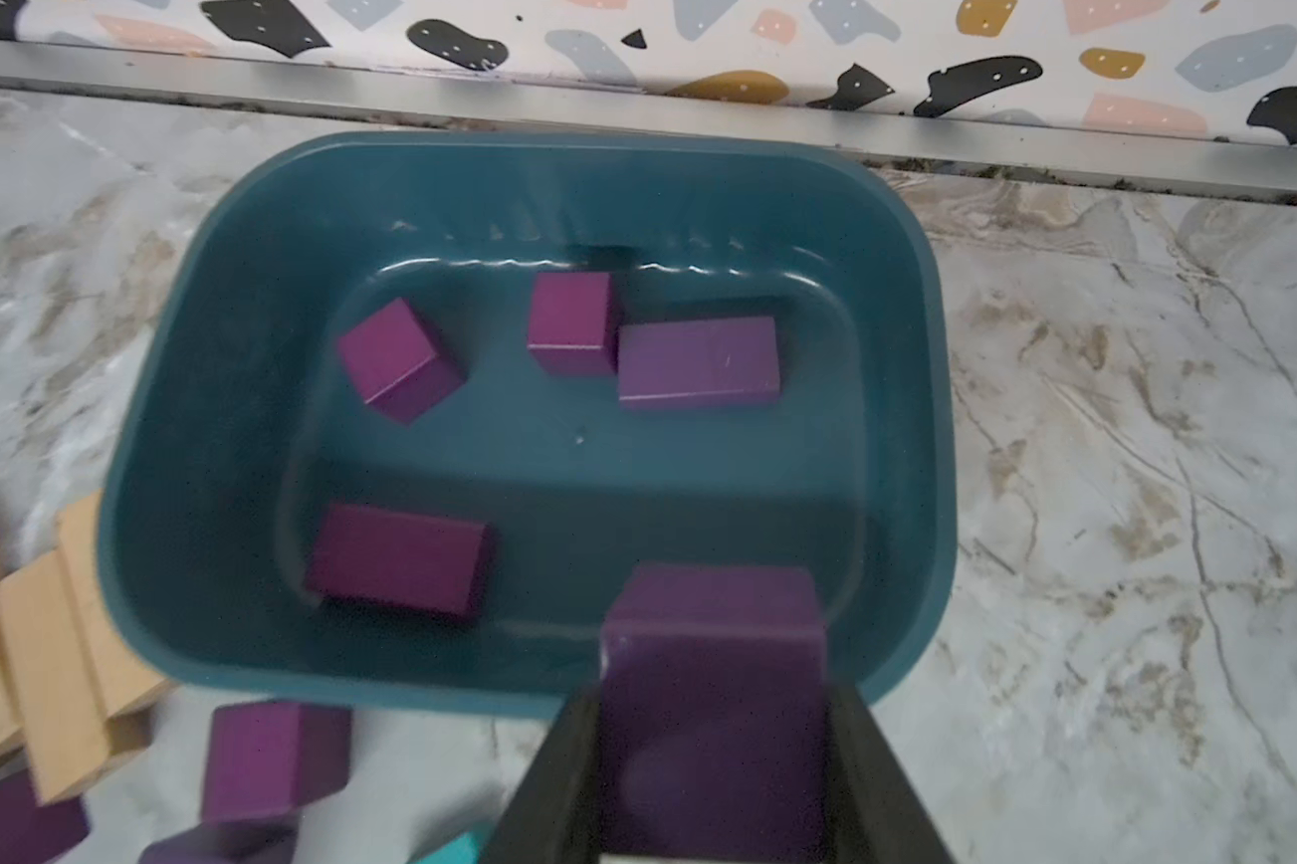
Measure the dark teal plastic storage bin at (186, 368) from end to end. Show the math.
True size ≈ 24.4 cm
Edge pixels: (127, 413), (952, 438)
Size in the image = √((952 - 127)² + (438 - 413)²) = 825 px
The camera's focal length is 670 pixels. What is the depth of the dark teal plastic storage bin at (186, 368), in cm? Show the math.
Distance from the camera = focal length × true size / size in the image = 670 × 24.4 / 825 = 19.8 cm
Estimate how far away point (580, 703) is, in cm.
8.8
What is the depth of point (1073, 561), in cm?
24.0
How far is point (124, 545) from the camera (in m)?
0.193
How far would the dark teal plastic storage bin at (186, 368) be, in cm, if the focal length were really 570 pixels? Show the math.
Distance from the camera = focal length × true size / size in the image = 570 × 24.4 / 825 = 16.9 cm
